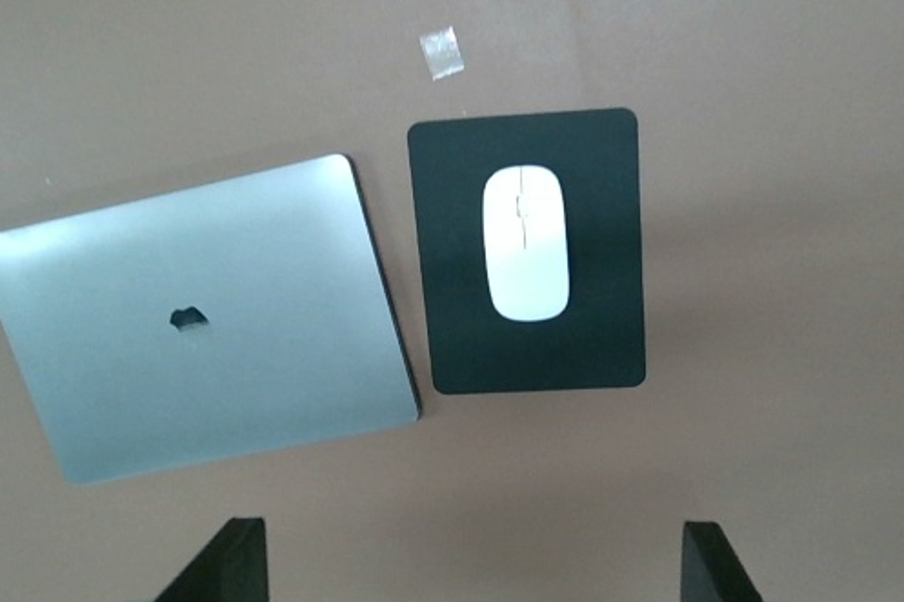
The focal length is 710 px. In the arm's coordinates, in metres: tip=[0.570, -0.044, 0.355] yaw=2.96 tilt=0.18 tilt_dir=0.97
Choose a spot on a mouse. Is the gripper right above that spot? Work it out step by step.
Mouse: pixel (526, 244)
Where the gripper would land: (542, 233)
Offset right in the picture: about -0.011 m
Offset up in the picture: about -0.008 m
Picture right, in the arm's axes = (cos(yaw), sin(yaw)) = (cos(2.96), sin(2.96)) = (-0.984, 0.181)
Picture up, in the arm's axes = (-sin(yaw), cos(yaw)) = (-0.181, -0.984)
Move = offset right * picture right + offset up * picture up = -0.011 * (-0.984, 0.181) + (-0.008) * (-0.181, -0.984) = (0.012, 0.006) m
Target = tip + move = (0.570, -0.044) + (0.012, 0.006) = (0.582, -0.038) m
Distance to move = sqrt(0.012^2 + 0.006^2) = 0.013 m
Lined up (within 0.02 m)? 0.013 < 0.02, so yes
